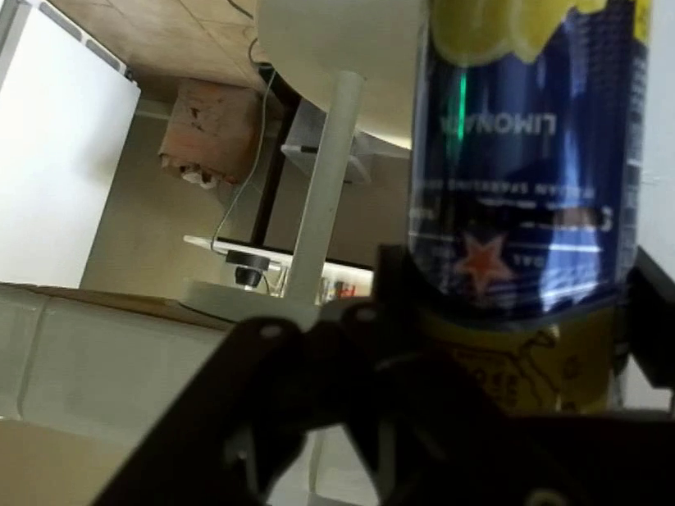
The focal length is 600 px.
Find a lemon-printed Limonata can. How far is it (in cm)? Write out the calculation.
Position in the image: (531, 84)
Edge pixels: (413, 153), (639, 167)
Size in the image = sqrt((639 - 413)^2 + (167 - 153)^2) = 226 px
Physical size: about 5.1 cm
Depth = focal length * physical size / size in the image = 600 * 5.1 / 226 = 13.5 cm
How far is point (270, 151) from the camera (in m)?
2.73
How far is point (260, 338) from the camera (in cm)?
11.2
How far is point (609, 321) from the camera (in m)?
0.13
